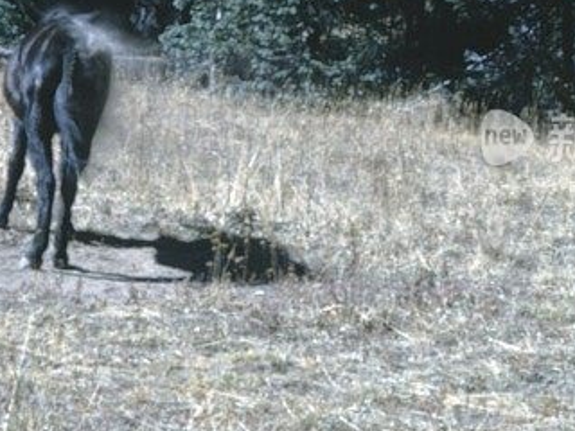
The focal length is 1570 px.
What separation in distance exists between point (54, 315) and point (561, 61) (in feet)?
47.1

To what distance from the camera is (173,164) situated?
13.1 meters

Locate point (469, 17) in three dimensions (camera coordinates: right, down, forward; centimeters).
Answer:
(251, -274, 2182)

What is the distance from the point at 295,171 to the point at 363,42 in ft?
25.9

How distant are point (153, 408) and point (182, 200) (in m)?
4.98

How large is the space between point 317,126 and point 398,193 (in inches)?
151

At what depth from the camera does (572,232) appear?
12.4m

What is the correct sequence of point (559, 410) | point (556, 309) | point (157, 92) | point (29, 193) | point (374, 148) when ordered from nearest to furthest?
point (559, 410)
point (556, 309)
point (29, 193)
point (374, 148)
point (157, 92)

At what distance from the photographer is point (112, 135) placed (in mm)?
13180

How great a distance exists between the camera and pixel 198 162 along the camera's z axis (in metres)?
13.4

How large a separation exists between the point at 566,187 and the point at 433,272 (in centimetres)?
393

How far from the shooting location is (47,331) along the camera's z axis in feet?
27.3

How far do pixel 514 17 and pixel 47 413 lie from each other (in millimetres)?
16090

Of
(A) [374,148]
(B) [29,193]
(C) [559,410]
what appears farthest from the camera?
(A) [374,148]

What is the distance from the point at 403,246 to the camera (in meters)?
11.2

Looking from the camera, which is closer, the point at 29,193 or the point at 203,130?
the point at 29,193

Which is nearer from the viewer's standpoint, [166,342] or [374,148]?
[166,342]

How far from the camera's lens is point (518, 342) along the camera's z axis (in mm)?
9033

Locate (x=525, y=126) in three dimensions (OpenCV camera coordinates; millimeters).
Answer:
(2855, -1076, 19155)

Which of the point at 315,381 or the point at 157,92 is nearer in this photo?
the point at 315,381

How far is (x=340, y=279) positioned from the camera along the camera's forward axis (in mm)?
10259

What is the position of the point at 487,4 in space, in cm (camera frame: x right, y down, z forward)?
(272, -288, 2157)

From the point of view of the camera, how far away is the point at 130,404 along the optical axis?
282 inches
